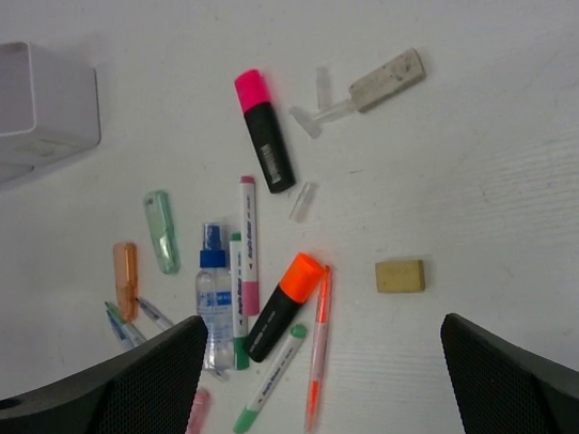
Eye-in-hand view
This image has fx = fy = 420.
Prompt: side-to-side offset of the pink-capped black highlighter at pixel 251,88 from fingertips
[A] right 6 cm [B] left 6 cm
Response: B

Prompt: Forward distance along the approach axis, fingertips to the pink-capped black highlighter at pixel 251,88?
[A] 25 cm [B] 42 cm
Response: A

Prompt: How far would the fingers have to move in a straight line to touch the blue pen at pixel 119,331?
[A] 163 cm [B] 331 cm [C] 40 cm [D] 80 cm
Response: C

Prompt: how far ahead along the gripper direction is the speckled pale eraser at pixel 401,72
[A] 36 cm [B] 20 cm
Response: B

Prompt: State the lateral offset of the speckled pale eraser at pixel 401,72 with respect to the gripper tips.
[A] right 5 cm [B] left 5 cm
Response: A

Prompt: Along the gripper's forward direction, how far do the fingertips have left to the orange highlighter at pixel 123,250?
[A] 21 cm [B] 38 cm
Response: A

